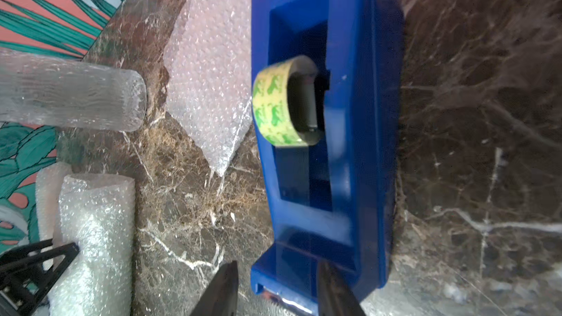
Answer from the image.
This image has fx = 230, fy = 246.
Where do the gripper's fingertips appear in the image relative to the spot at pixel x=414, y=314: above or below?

above

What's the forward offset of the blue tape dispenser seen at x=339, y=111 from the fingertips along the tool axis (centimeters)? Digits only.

2.3

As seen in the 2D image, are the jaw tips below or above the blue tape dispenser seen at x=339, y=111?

below

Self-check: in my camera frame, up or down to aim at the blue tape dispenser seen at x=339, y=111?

up

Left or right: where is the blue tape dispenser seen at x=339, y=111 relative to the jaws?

right

